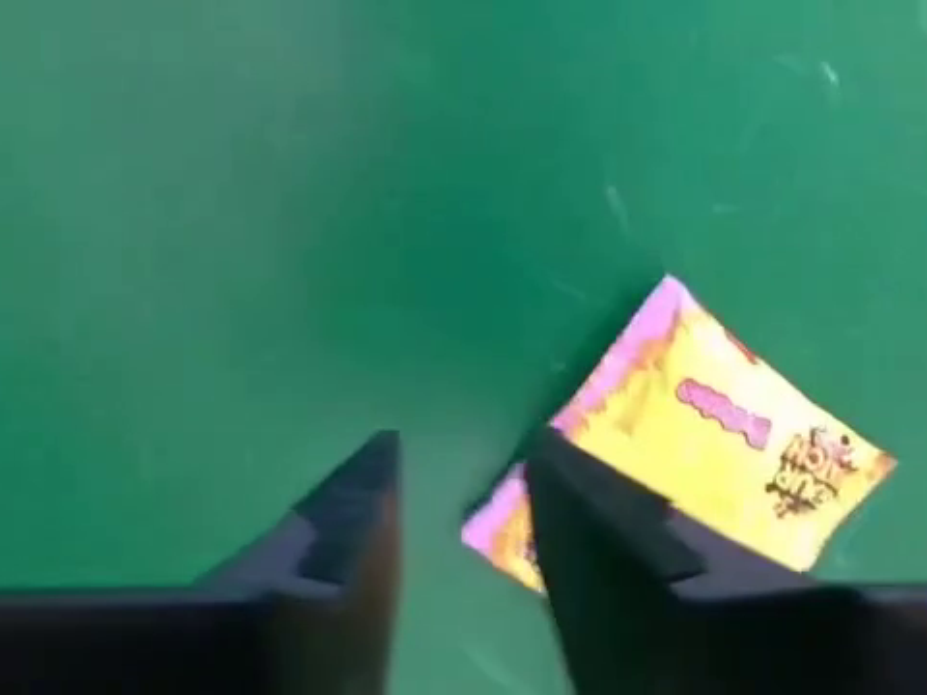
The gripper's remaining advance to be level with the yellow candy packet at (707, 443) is four centimetres.
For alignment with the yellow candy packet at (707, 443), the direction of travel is right.
